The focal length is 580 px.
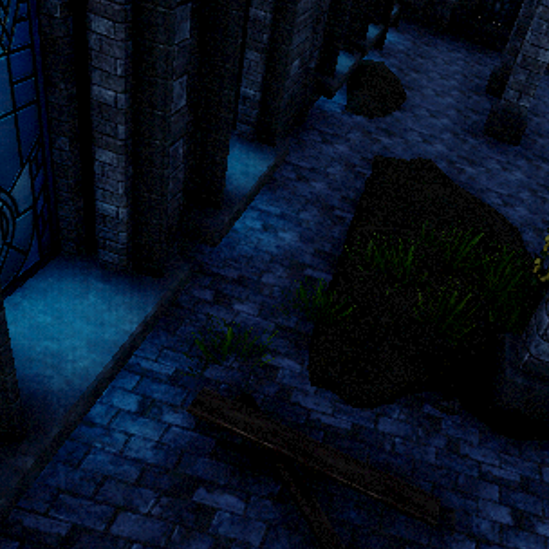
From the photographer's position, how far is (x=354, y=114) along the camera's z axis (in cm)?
1063

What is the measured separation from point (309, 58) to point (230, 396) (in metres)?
6.02

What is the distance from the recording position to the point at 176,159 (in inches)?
199

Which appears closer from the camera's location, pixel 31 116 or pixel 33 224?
pixel 31 116

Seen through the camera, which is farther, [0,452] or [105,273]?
[105,273]

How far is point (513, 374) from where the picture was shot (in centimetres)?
471

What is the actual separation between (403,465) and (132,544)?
203 cm

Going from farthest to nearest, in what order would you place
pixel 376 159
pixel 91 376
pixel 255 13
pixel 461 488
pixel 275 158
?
1. pixel 376 159
2. pixel 275 158
3. pixel 255 13
4. pixel 461 488
5. pixel 91 376

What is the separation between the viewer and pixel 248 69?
22.1 feet

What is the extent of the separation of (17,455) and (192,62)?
10.4 feet

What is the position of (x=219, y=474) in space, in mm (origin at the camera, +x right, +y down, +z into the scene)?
(-377, 1434, 4110)

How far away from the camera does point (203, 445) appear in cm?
430

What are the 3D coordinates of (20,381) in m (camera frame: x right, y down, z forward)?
(-1.46, 0.67, 3.75)

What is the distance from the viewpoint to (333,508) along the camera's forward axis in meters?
3.97

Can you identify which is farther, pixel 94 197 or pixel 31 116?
pixel 94 197

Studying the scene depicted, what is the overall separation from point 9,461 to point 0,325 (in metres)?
0.85

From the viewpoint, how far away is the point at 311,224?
721 cm

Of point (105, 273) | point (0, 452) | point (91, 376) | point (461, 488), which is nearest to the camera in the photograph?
point (0, 452)

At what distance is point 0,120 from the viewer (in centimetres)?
376

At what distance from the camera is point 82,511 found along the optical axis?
12.4 feet

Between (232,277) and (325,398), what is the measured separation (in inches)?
69.8

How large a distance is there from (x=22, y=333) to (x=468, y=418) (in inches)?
138

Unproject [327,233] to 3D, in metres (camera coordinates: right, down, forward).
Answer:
(0.68, -0.45, 7.11)
